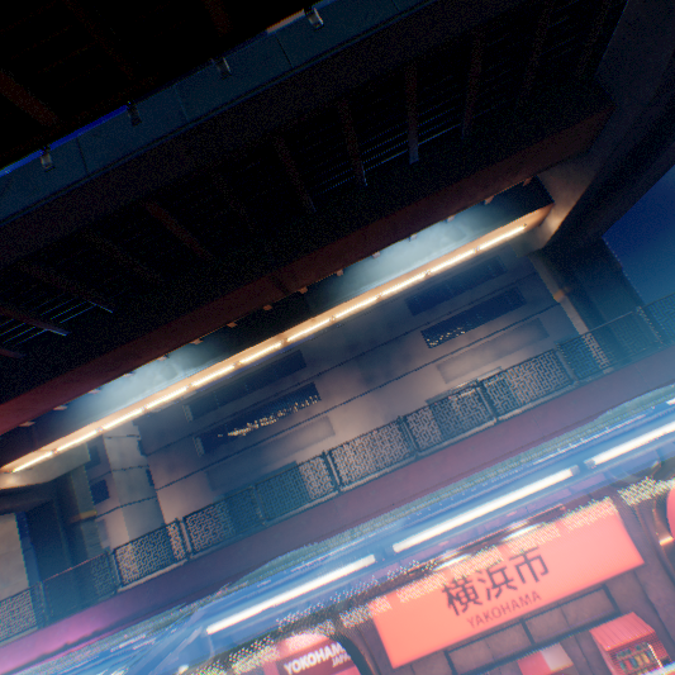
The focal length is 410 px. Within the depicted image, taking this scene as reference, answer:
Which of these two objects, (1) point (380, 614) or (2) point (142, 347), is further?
(2) point (142, 347)

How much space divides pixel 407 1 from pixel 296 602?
1213cm

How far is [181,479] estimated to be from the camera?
111 feet

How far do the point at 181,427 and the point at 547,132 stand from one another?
108 feet

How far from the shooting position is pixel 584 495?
410 inches

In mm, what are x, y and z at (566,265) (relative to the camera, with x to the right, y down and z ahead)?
(11934, -3770, 20843)

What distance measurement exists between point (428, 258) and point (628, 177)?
24.8 ft

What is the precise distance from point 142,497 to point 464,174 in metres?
37.6

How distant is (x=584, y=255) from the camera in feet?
67.2

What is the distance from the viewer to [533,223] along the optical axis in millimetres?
18302

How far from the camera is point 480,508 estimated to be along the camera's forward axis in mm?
4378

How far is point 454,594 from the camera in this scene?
33.6ft

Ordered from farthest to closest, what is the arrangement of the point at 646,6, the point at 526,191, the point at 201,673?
the point at 526,191, the point at 646,6, the point at 201,673

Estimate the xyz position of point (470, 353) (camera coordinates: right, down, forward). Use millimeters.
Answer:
(10607, 1275, 32035)

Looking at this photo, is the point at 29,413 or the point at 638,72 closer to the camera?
the point at 638,72

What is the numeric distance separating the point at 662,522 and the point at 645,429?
600 centimetres

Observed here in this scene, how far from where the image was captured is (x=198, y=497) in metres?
33.2

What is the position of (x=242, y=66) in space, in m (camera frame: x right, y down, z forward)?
(-2.31, -6.64, 9.91)

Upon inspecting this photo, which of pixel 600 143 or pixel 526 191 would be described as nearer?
pixel 600 143

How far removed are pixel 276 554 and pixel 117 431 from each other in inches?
1251

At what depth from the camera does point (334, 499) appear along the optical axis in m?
11.5

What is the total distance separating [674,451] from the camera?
6709 millimetres

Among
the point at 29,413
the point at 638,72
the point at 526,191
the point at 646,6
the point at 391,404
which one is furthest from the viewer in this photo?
the point at 391,404
